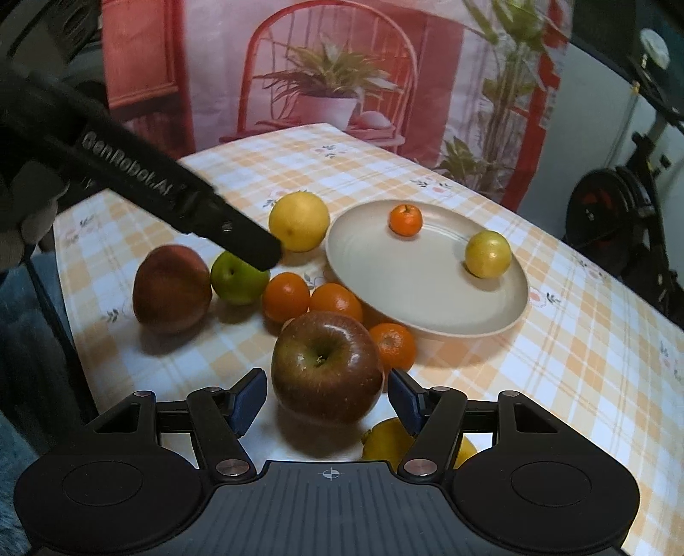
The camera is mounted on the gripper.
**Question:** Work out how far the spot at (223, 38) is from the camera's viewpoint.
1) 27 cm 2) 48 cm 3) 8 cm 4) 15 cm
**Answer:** 2

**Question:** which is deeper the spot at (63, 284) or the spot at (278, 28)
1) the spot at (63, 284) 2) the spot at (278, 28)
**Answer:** 2

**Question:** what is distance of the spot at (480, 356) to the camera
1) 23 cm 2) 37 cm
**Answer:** 1

